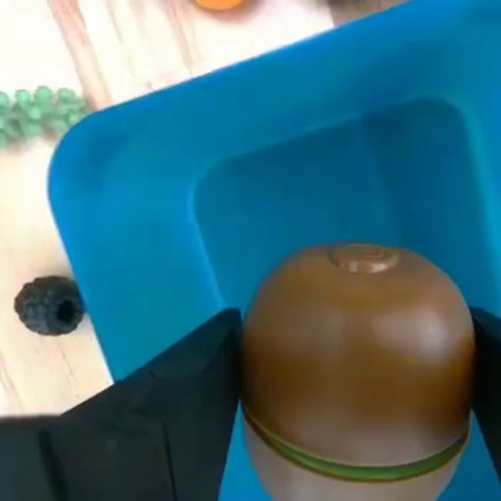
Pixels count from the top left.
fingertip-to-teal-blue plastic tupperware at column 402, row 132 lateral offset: Right: 21 millimetres
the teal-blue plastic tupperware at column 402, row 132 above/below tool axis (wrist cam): Up: 39 millimetres
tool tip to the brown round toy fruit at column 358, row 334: 30 millimetres
